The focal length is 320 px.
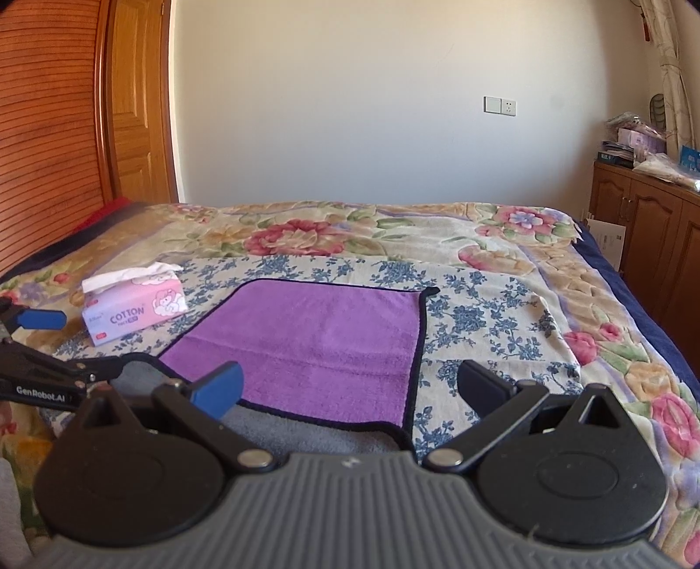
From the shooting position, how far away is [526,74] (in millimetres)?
1225

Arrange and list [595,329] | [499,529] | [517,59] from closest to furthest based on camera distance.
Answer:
[499,529], [595,329], [517,59]

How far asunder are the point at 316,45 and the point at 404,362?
173.5 centimetres

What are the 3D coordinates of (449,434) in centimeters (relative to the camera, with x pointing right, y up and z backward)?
(8.3, -12.5, -24.5)

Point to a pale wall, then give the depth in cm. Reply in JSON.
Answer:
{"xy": [372, 96], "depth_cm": 146.3}

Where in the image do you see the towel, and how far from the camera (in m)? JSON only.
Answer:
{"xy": [315, 337], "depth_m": 0.375}

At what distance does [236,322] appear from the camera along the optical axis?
1.319 ft

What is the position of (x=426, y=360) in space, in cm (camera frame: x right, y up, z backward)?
(7.9, -7.8, -33.1)

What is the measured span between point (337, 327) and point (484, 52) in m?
1.647

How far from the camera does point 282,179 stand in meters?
1.767

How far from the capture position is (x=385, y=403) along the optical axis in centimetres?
27.9

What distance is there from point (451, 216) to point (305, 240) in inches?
16.10

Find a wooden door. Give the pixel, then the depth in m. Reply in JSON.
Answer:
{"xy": [140, 101], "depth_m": 1.362}

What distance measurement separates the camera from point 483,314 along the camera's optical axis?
1.377 ft

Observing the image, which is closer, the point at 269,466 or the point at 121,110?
the point at 269,466

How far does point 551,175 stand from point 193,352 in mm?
1800

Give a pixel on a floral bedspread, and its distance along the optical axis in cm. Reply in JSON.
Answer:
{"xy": [306, 231], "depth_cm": 82.7}

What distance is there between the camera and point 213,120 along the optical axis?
1.657m

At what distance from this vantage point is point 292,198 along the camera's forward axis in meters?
1.806

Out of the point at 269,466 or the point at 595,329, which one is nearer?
the point at 269,466

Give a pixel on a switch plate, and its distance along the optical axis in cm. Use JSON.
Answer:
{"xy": [496, 104], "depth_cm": 134.7}

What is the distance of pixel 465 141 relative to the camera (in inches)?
58.09
